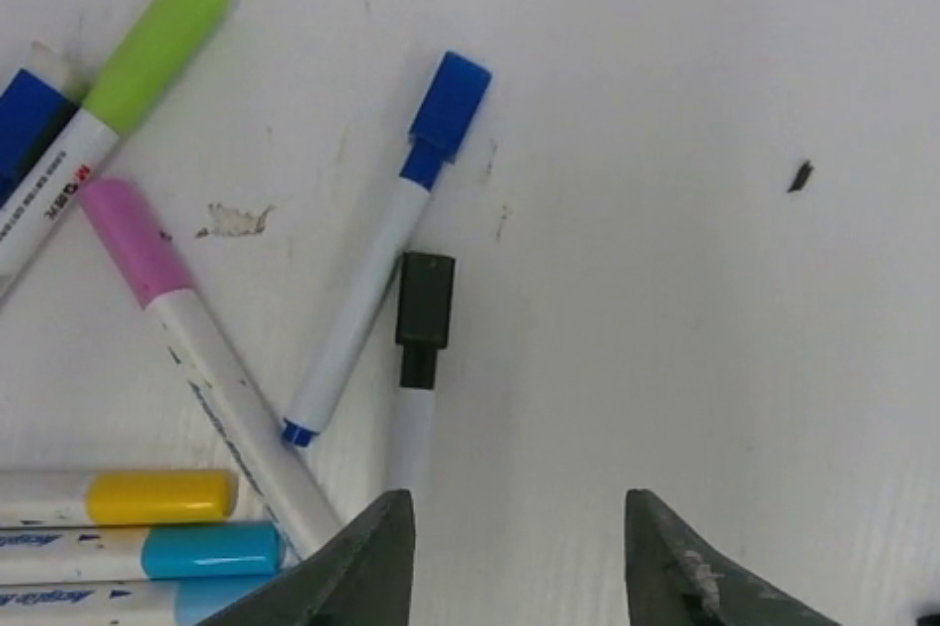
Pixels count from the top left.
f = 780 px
axial distance tip to the blue cap at (458, 90): 0.100 metres
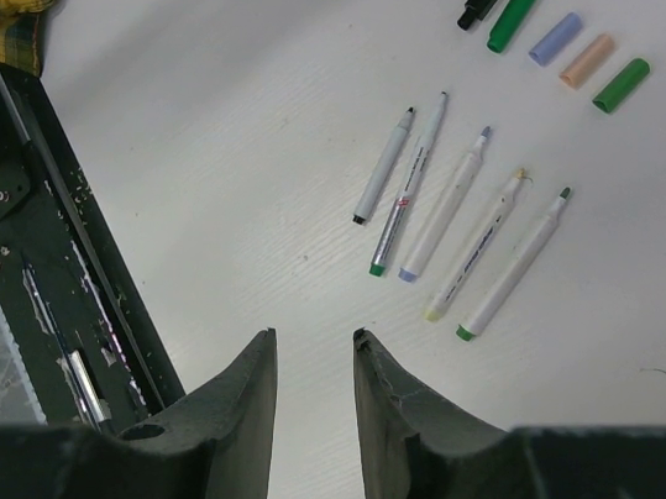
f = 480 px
axial distance tip to the small purple pen cap at (566, 30): 0.218 metres
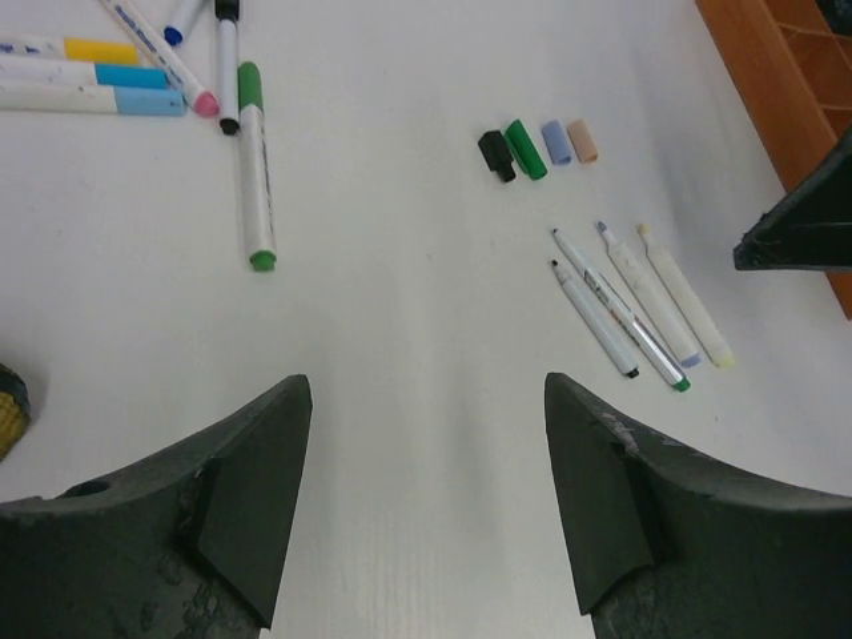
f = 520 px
axial distance tip to the blue cap at (131, 100): 0.164 metres
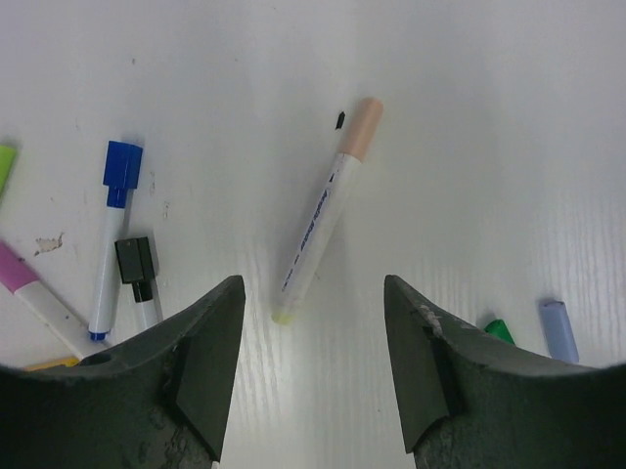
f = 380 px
axial distance tip to the thin white pen barrel at (108, 280): 0.027 metres
